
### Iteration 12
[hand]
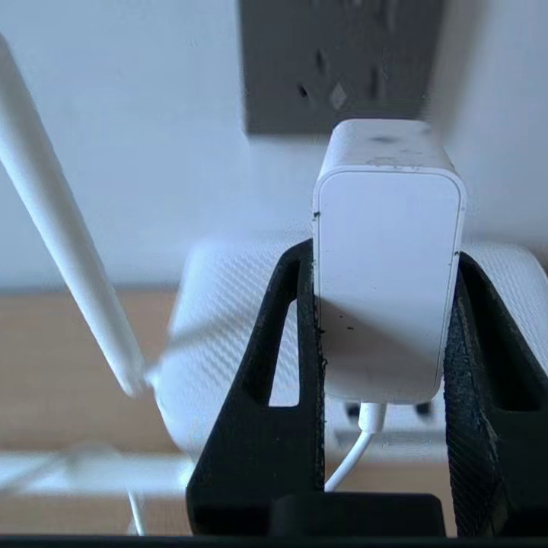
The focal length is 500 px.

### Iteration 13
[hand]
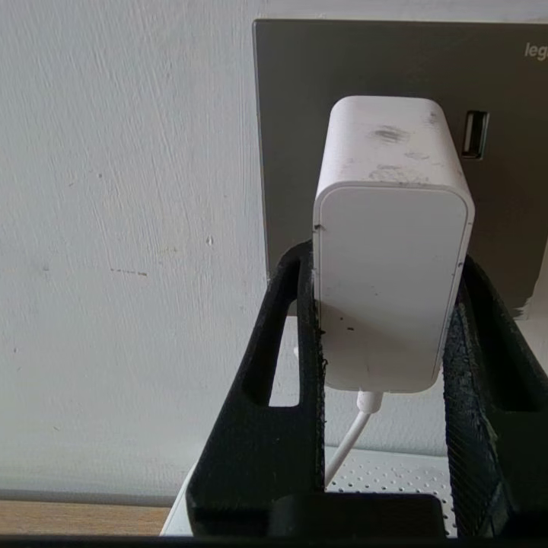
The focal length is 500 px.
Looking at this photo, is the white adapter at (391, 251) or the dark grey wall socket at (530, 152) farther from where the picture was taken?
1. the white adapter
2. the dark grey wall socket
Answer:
2
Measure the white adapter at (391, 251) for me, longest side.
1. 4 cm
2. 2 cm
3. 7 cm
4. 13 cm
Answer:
3
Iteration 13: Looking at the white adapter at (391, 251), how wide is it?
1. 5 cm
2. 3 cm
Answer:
2
